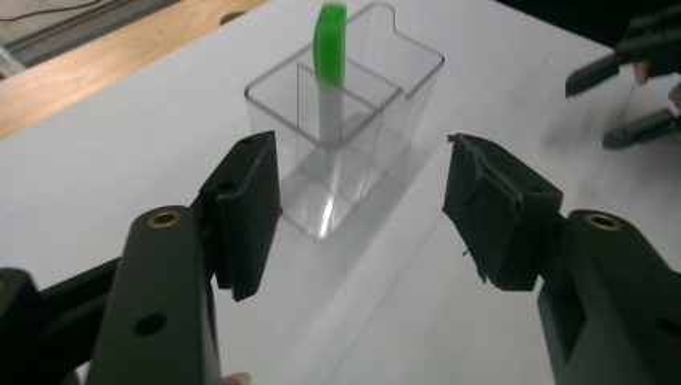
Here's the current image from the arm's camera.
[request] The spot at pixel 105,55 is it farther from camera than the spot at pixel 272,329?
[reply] Yes.
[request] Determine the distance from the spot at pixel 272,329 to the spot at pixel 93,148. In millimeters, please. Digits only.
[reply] 201
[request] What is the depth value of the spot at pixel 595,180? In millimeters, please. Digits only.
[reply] 300
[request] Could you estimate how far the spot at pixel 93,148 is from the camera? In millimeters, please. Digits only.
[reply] 270
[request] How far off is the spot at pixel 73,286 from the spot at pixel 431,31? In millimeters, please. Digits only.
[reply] 424
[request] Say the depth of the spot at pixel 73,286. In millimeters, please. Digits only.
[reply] 69
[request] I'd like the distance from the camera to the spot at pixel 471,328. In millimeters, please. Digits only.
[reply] 219
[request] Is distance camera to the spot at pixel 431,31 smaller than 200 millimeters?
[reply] No.
